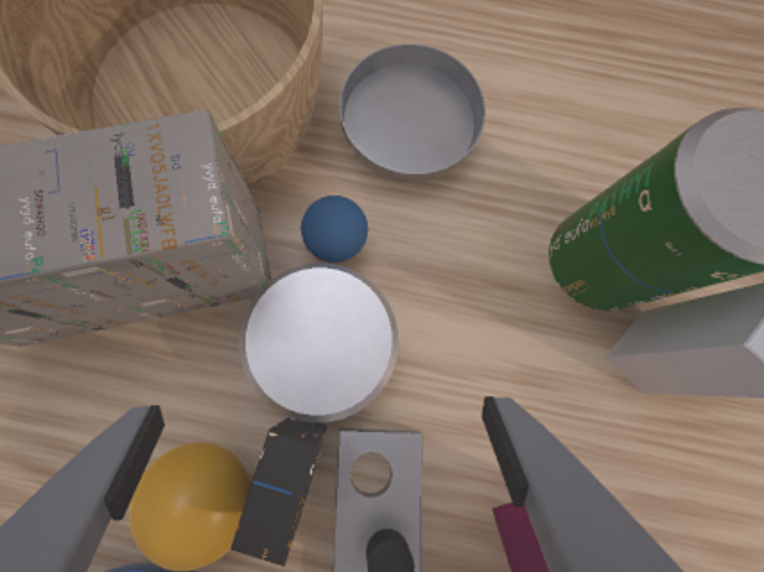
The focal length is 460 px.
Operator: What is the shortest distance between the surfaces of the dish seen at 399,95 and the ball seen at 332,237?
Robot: around 2.9 cm
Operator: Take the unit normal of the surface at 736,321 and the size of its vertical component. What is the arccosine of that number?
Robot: around 90 degrees
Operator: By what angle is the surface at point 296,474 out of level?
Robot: around 0 degrees
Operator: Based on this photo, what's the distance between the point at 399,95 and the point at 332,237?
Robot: around 12.3 cm
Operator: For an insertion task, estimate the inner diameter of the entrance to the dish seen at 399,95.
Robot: around 9.1 cm
